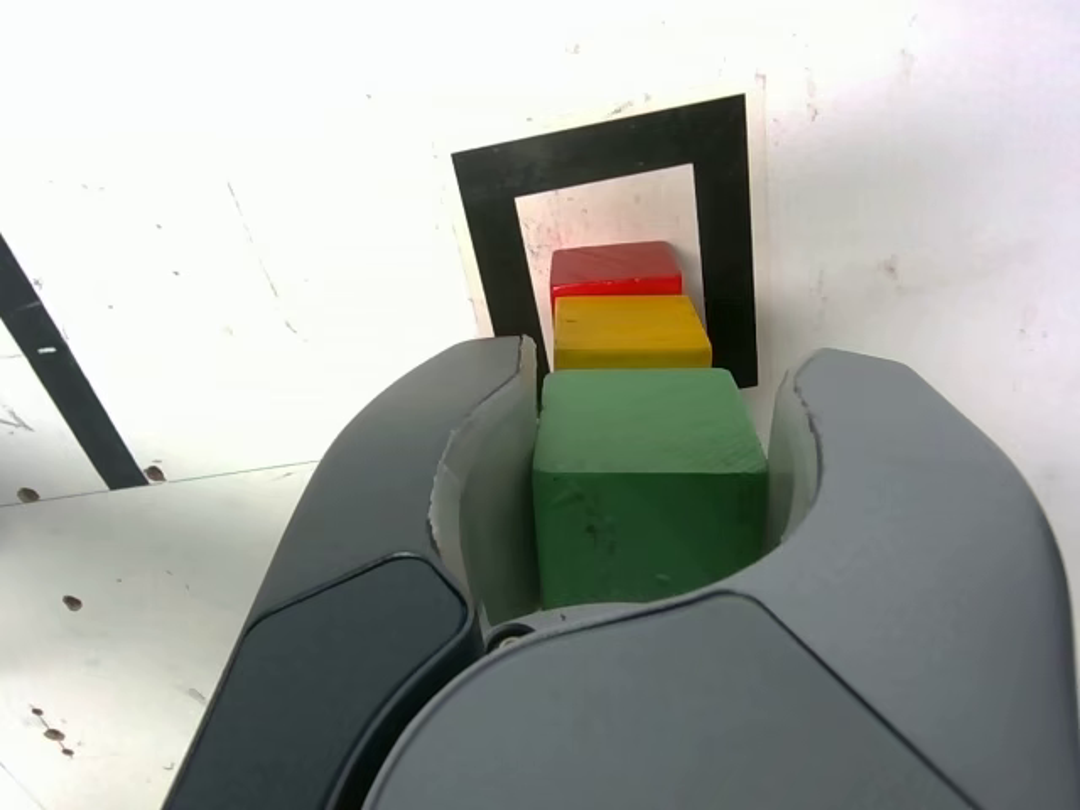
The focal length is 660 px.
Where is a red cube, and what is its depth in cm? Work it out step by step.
Pixel: (638, 269)
Edges: (550, 280), (677, 264)
Apparent span = sqrt((677 - 550)^2 + (280 - 264)^2) = 128 px
True span ≈ 4.0 cm
Distance = focal length * true span / apparent span = 660 * 4.0 / 128 = 20.6 cm
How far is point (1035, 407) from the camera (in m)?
0.26
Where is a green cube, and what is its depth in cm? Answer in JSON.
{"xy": [650, 480], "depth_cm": 10.9}
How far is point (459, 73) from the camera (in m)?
0.21
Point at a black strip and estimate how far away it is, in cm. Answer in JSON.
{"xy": [27, 321], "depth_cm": 25.6}
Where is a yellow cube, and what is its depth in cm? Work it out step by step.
Pixel: (601, 329)
Edges: (556, 332), (704, 330)
Apparent span = sqrt((704 - 556)^2 + (332 - 330)^2) = 148 px
True span ≈ 3.9 cm
Distance = focal length * true span / apparent span = 660 * 3.9 / 148 = 17.4 cm
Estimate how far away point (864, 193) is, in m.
0.22
